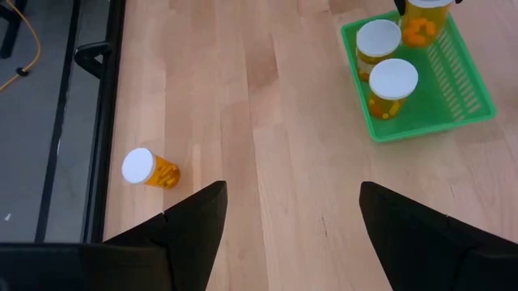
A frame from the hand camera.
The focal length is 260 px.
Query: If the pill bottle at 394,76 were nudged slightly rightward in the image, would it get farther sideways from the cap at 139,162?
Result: yes
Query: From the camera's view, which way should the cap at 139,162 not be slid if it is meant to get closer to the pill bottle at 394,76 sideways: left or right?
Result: left
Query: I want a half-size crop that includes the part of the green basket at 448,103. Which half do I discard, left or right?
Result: left
